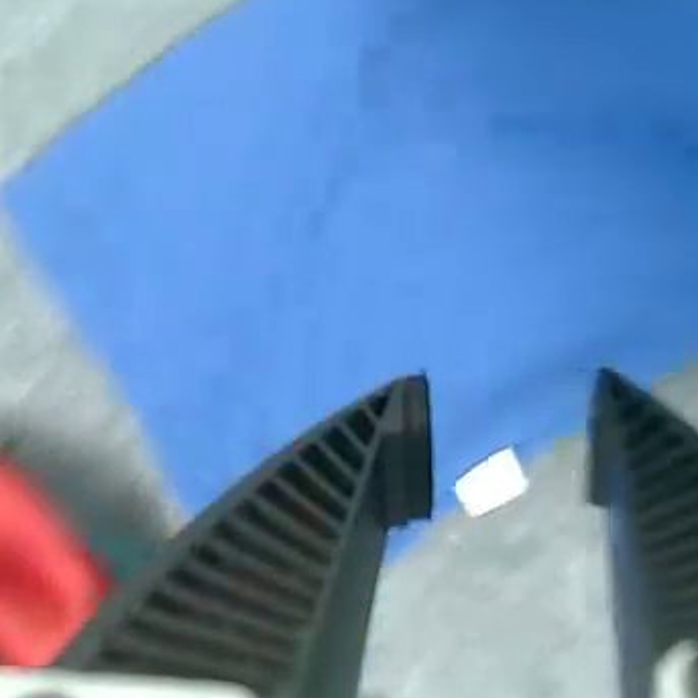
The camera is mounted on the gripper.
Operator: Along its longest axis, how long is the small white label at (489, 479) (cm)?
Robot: Around 2.1 centimetres, longest side.
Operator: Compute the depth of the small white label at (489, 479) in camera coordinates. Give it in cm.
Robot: About 25.2 centimetres.
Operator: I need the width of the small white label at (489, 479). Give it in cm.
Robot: Close to 1.3 centimetres.
